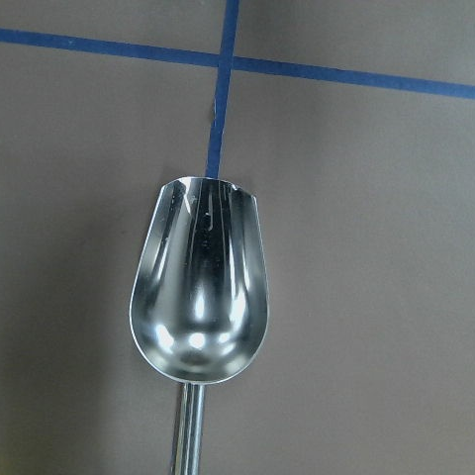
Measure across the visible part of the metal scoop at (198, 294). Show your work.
Real span ~ 21.2 cm
Edges: (198, 178), (198, 448)
Span in pixels = 448 - 178 = 270 px
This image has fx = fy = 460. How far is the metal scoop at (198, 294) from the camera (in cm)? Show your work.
Distance from the camera = focal length * real span / span in pixels = 460 * 21.2 / 270 = 36.1 cm
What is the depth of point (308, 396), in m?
0.362
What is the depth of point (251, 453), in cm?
36.3
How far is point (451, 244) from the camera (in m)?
0.360
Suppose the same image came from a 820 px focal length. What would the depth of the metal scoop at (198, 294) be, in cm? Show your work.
Distance from the camera = focal length * real span / span in pixels = 820 * 21.2 / 270 = 64.4 cm
